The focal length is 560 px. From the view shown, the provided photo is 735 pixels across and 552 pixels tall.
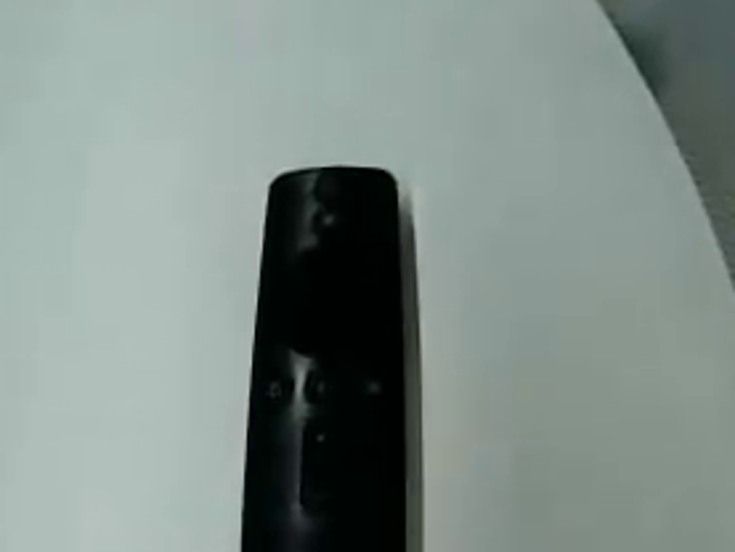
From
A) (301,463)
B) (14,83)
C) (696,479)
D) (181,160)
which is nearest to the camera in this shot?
(301,463)

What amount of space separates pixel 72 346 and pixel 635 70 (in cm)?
24.9

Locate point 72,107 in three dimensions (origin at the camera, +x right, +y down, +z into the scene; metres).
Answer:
(-0.117, -0.073, 0.199)

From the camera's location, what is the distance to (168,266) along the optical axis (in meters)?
0.165

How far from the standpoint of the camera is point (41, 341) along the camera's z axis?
0.496 feet

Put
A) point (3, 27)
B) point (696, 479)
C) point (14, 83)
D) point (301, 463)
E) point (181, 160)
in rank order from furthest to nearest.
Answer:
point (3, 27) → point (14, 83) → point (181, 160) → point (696, 479) → point (301, 463)

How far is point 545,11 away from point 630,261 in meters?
0.139

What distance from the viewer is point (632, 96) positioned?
0.701 feet

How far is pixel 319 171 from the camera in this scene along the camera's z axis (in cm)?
15.0

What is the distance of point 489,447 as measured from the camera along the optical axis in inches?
5.62

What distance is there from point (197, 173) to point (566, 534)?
6.28 inches

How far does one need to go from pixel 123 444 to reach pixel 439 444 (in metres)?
0.086

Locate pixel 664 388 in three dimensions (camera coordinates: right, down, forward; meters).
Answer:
(0.091, 0.031, 0.152)

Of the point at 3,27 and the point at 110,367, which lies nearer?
the point at 110,367

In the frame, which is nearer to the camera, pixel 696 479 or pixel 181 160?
pixel 696 479

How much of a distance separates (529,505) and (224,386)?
0.089 metres

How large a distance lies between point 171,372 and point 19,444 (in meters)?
0.052

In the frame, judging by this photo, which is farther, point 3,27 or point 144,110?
point 3,27

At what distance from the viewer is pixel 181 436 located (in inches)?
5.52

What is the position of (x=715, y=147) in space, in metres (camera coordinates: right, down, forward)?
(0.140, -0.057, 0.192)

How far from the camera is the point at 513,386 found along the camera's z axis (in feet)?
0.496

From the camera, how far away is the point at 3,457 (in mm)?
133

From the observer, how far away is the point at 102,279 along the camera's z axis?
0.162 meters
